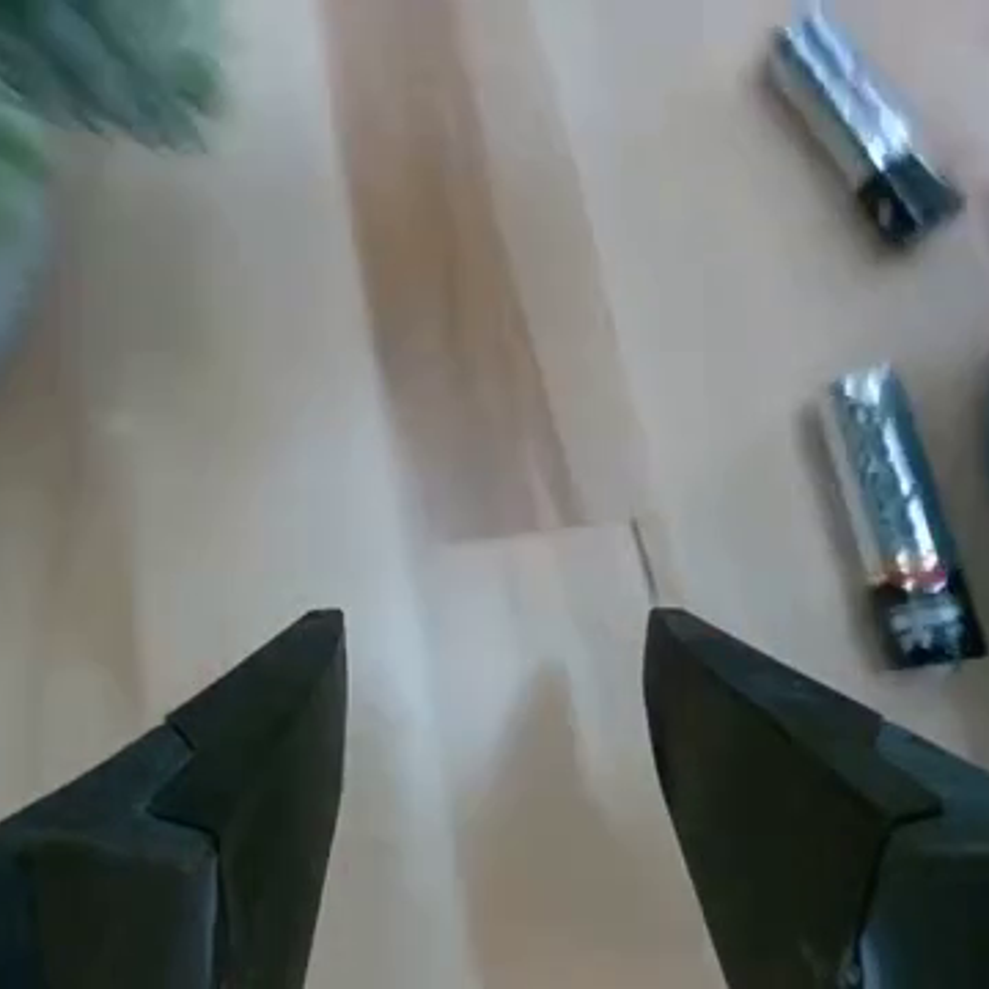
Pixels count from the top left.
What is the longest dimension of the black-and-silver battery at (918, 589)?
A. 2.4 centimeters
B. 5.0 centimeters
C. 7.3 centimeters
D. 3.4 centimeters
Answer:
B.
